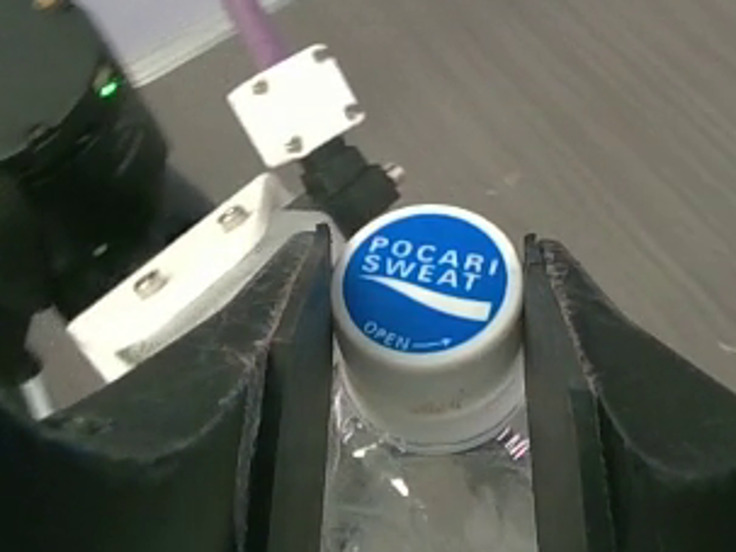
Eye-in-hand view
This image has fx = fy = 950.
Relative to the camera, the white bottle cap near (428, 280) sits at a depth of 13 centimetres.
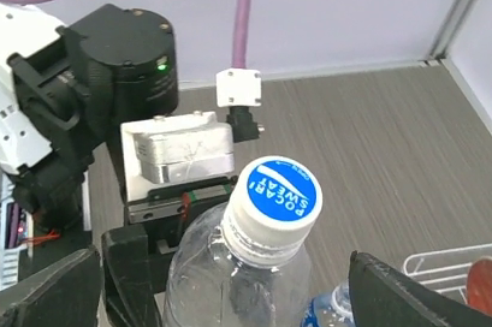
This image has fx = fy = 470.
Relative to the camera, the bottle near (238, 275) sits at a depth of 18 centimetres.
